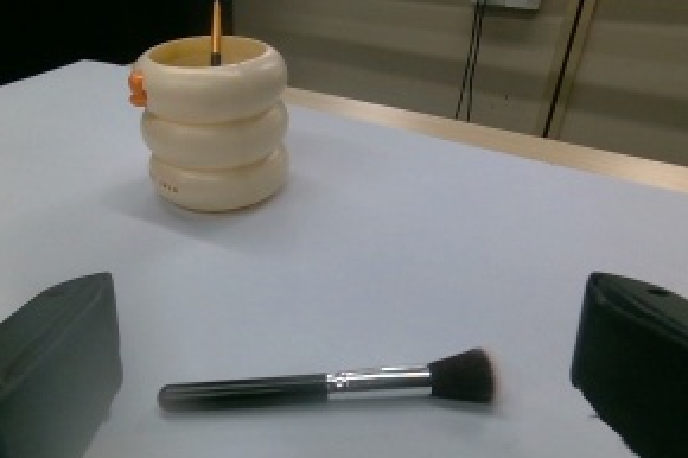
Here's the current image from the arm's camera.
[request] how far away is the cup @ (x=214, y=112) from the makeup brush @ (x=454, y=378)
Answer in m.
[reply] 0.204
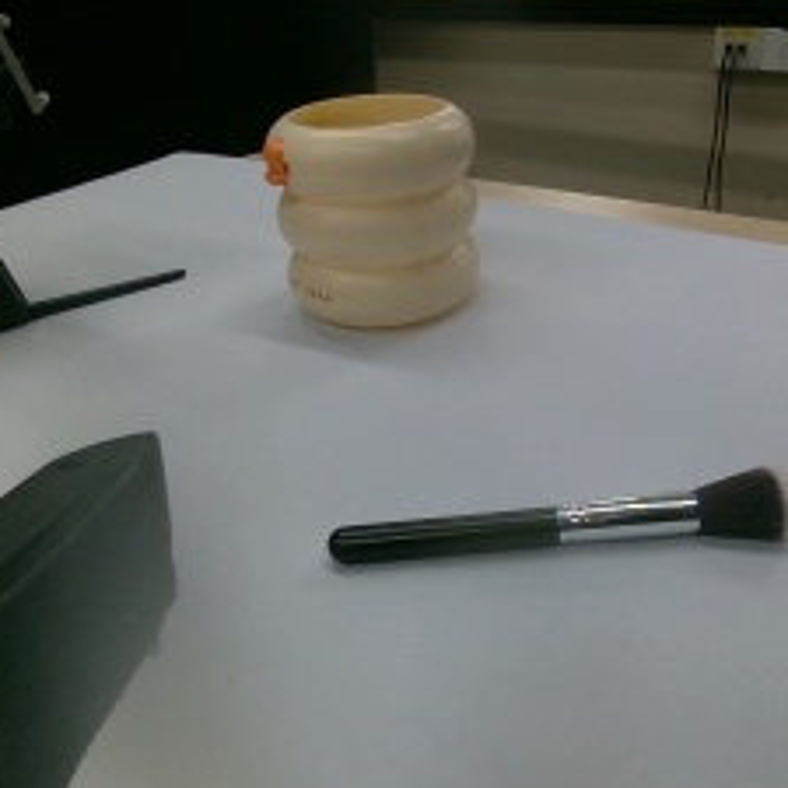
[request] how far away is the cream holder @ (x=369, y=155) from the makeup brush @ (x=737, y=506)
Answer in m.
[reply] 0.213
